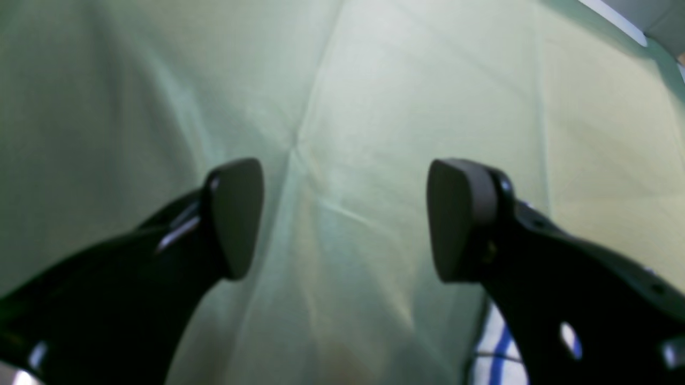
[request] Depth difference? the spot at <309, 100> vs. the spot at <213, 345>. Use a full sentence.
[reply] Relative to the spot at <213, 345>, the spot at <309, 100> is further back by 3.1 inches.
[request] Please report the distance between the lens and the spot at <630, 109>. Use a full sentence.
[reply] From the look of it, the spot at <630, 109> is 14.5 inches from the camera.
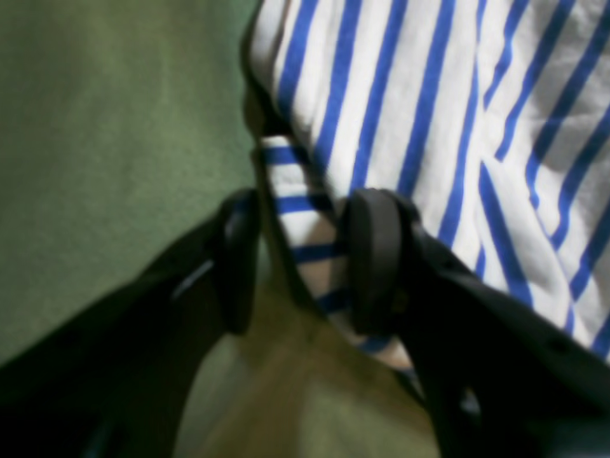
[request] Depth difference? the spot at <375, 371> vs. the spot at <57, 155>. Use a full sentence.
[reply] Relative to the spot at <57, 155>, the spot at <375, 371> is further back by 1.3 inches.
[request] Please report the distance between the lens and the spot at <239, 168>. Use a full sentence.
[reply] From the look of it, the spot at <239, 168> is 4.8 inches from the camera.
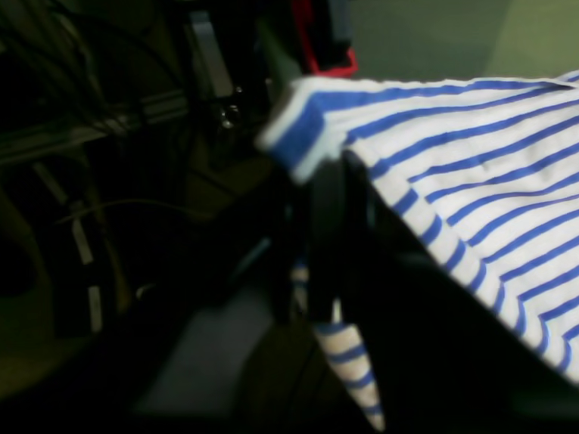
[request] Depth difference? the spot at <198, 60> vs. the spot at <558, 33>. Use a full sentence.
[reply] Relative to the spot at <558, 33>, the spot at <198, 60> is further back by 14.2 inches.
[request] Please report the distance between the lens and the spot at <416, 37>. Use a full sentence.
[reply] From the look of it, the spot at <416, 37> is 10.5 inches from the camera.
